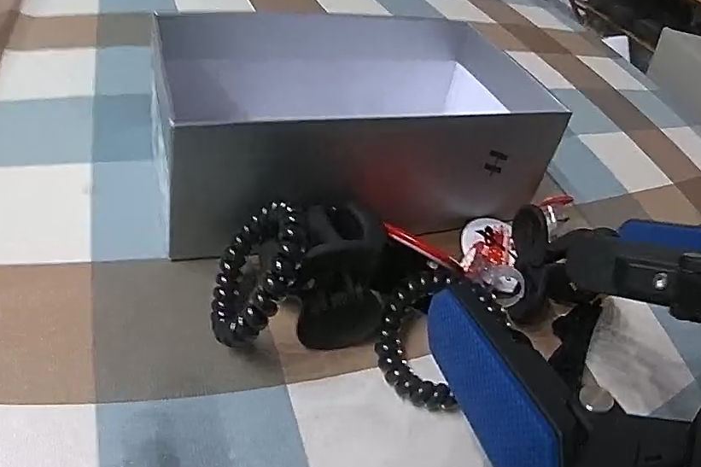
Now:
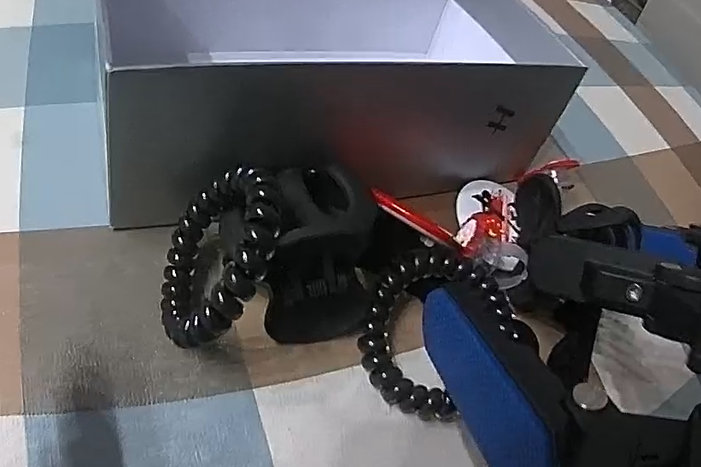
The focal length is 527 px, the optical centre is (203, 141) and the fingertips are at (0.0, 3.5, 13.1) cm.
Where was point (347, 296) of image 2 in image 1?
[364, 307]
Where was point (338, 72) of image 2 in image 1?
[359, 126]
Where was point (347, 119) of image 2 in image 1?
[367, 166]
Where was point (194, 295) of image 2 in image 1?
[238, 306]
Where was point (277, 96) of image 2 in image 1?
[307, 148]
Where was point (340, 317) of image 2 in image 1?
[359, 326]
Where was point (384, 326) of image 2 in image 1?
[396, 333]
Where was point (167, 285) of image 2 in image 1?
[216, 301]
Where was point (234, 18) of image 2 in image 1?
[272, 85]
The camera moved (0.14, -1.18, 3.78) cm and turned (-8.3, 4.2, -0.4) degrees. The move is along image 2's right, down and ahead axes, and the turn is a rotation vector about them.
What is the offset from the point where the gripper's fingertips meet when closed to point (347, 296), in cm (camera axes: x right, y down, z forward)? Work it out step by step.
In image 1: (364, 307)
Lens distortion: significant, but it mostly cancels in the depth
Corrected for the turn = (364, 307) rotated by (8.3, -4.2, 0.4) degrees = (317, 225)
Disparity in y = 225 - 296 = -71 px
Pixels from centre = 225 - 141 = 84 px
Depth = (focal length × move down - pixels from centre × move ahead) / disparity = (527 × (-1.18) - 84 × 3.78) / (-71) = (-621.86 - 317.52) / (-71) = -939.38 / (-71) = 13.2 cm
Right of the camera ≈ 3.8 cm
Down from the camera ≈ 4.1 cm
From the fingertips = (right, down, depth) - fingertips = (3.8, 4.1, 13.2) - (0.0, 3.5, 13.1) = (3.8, 0.6, 0.1) cm
Between the fingers? maybe
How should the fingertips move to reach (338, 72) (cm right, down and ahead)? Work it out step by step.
In image 1: (359, 126)
Lens distortion: too large to triangulate
Depth by eye ≈ 13.5 cm
Right of the camera = (x - centre x) × depth / focal length = (338 - 203) × 13.5 / 527 = 3.5 cm
Down from the camera = (y - centre y) × depth / focal length = (72 - 141) × 13.5 / 527 = -1.8 cm
From the fingertips = (right, down, depth) - fingertips = (3.5, -1.8, 13.5) - (0.0, 3.5, 13.1) = (3.5, -5.3, 0.4) cm
Between the fingers? no
